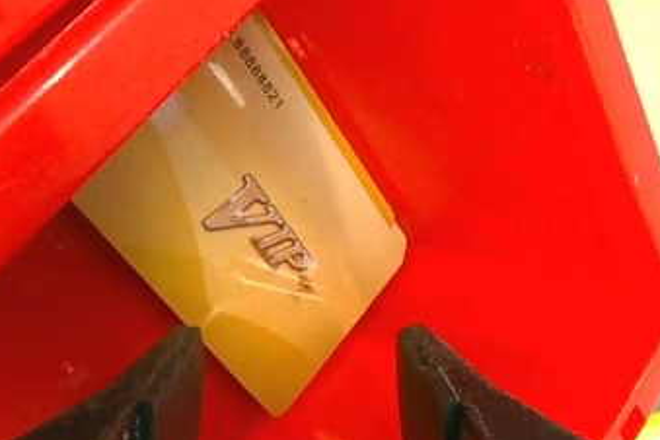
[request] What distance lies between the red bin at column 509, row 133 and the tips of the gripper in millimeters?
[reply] 56
